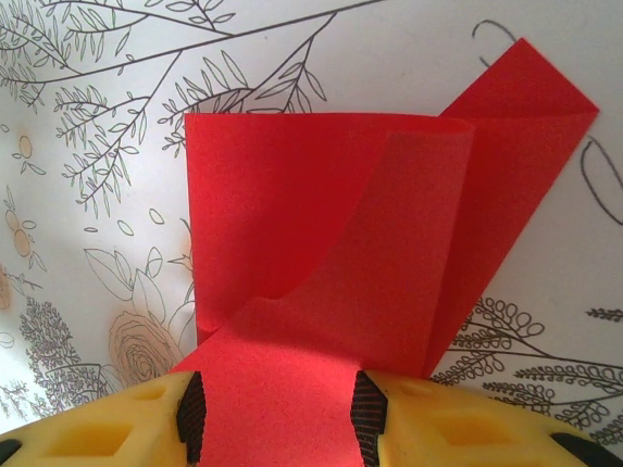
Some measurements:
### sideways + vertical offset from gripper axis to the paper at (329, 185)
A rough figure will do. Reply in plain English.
It's 1 centimetre right and 4 centimetres up.

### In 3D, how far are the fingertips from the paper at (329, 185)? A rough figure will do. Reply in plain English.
5 centimetres in a straight line.

